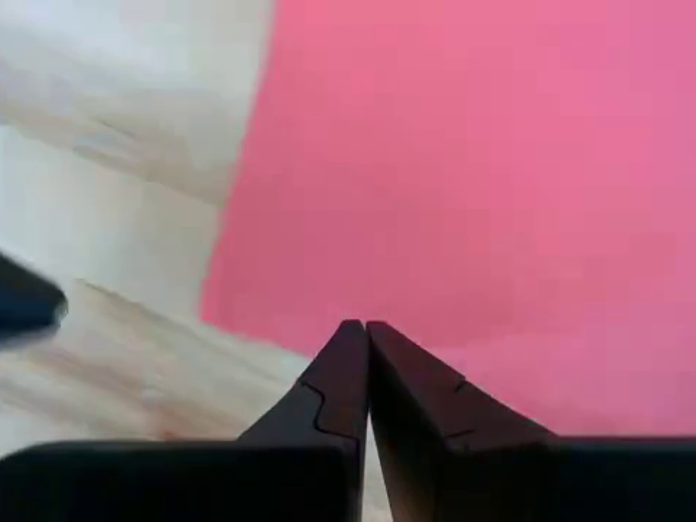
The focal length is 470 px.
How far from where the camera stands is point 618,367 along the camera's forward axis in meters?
0.161

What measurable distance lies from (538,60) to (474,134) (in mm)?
29

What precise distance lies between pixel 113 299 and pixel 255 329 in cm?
5.6

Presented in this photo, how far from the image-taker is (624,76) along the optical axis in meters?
0.149

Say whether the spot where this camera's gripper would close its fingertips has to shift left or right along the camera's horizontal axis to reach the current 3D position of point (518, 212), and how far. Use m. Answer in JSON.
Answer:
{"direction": "right", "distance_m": 0.050}

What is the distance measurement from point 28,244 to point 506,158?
0.582 ft

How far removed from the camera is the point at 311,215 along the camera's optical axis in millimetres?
163

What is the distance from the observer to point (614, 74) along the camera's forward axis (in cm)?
14.9

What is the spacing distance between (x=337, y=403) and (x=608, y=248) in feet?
0.418

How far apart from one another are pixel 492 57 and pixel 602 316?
0.303 ft

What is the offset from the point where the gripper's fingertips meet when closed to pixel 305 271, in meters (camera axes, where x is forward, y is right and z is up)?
(0.057, -0.021, 0.016)

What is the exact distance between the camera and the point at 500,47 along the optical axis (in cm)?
15.1

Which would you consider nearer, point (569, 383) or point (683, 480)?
point (683, 480)

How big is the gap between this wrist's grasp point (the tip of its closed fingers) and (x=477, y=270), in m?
0.066

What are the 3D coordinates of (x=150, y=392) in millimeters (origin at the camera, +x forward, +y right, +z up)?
(176, -76, -50)

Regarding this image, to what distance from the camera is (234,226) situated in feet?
0.545

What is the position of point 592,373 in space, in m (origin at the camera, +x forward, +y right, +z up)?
(0.162, 0.083, -0.038)

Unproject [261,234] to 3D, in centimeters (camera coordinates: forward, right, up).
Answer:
(16.6, -3.1, 0.9)

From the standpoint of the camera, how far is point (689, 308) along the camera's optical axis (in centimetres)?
15.6

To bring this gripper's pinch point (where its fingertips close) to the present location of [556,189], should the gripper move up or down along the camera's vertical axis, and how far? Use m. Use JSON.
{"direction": "up", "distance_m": 0.043}

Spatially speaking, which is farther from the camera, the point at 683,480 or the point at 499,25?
the point at 499,25

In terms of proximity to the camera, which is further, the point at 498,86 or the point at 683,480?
the point at 498,86

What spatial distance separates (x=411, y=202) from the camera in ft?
0.523

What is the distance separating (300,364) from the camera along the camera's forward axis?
0.170 m
